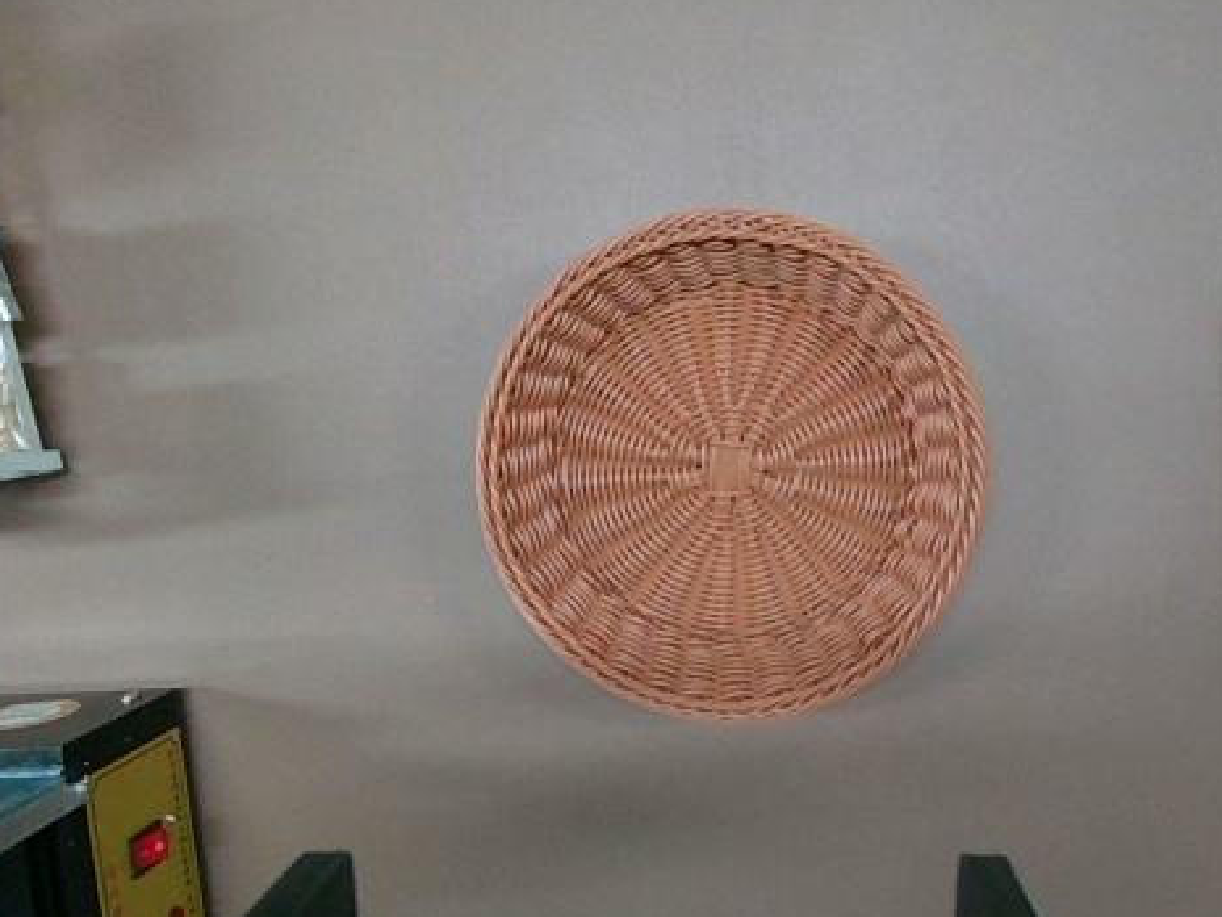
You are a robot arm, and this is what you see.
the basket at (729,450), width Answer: about 29.0 cm
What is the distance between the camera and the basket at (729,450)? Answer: about 62.5 cm
